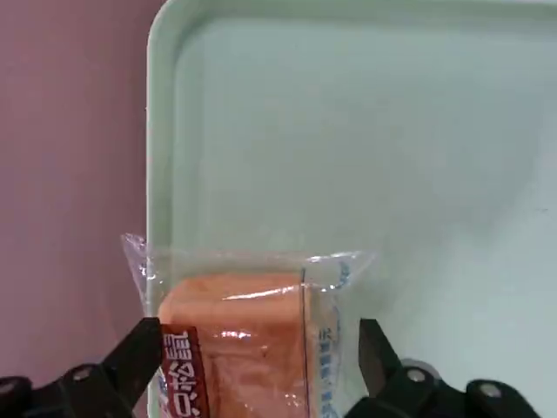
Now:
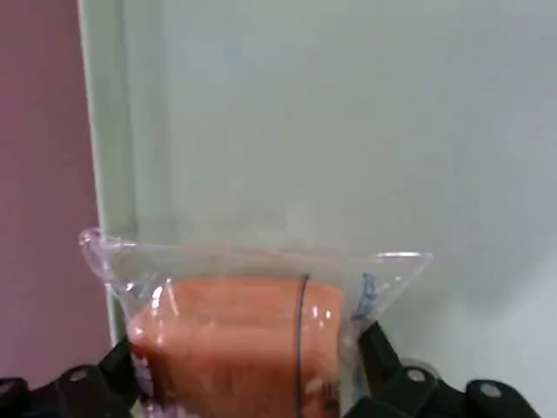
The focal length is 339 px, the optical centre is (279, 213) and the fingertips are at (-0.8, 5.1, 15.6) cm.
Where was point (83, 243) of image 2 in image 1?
[126, 243]
